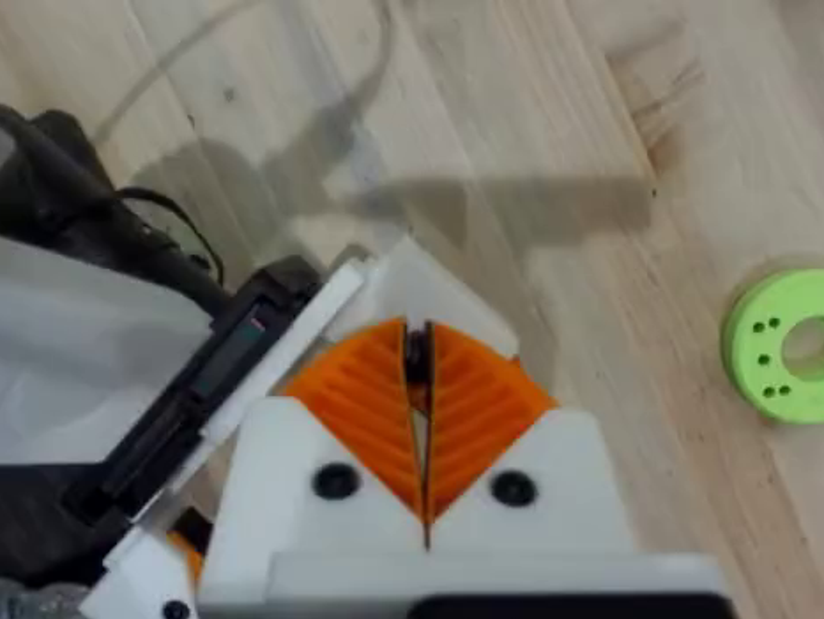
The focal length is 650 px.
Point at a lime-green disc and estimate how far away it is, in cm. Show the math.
Position in the image: (808, 389)
Edges: (809, 269), (809, 423)
Size in the image = 423 - 269 = 154 px
Real size ≈ 8.7 cm
Depth = focal length * real size / size in the image = 650 * 8.7 / 154 = 36.7 cm
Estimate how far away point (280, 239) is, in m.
0.383
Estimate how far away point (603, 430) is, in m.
0.393
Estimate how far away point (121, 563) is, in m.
0.223
